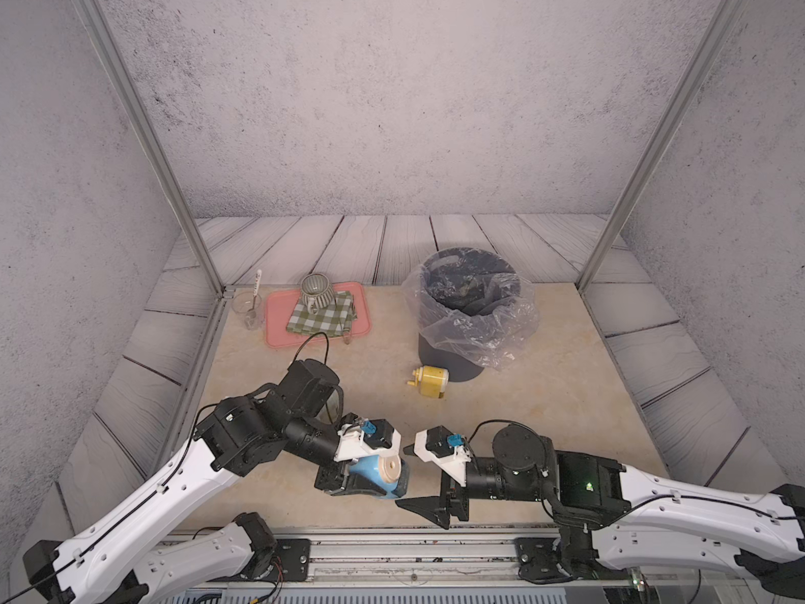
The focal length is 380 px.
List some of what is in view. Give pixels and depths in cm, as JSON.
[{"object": "blue pencil sharpener", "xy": [385, 470], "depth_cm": 55.6}, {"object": "dark grey trash bin", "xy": [467, 296], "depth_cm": 97.4}, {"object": "pink plastic tray", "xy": [280, 304], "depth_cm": 118.8}, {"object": "ribbed grey cup", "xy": [317, 294], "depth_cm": 111.2}, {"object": "aluminium mounting rail", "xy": [286, 558], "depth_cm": 74.4}, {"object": "clear glass with stick", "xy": [249, 303], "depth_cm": 112.6}]
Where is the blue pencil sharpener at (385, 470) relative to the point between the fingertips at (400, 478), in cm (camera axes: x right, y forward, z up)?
-2.3, -3.9, 2.7
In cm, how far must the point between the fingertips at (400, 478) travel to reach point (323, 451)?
14.3
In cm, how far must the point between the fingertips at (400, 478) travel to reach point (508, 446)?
19.5
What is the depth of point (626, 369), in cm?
106.9
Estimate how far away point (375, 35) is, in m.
0.77
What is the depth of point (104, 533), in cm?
39.8
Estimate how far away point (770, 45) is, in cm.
66.1
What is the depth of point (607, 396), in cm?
98.5
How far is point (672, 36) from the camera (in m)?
0.77
